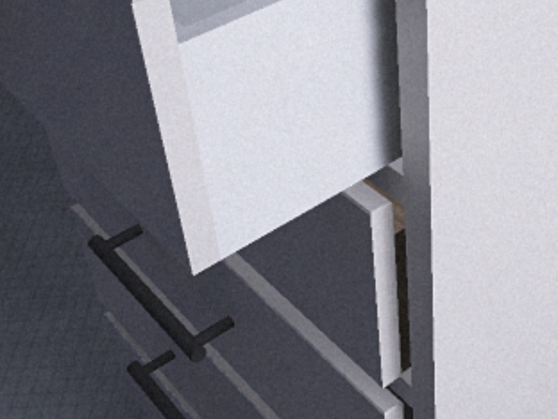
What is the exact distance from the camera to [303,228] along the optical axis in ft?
1.536

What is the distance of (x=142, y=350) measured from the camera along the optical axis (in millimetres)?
903

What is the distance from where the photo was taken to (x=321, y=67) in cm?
34.7

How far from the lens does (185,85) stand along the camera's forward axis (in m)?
0.313

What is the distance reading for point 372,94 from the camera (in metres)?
0.371

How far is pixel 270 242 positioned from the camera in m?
0.511

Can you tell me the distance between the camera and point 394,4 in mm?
353
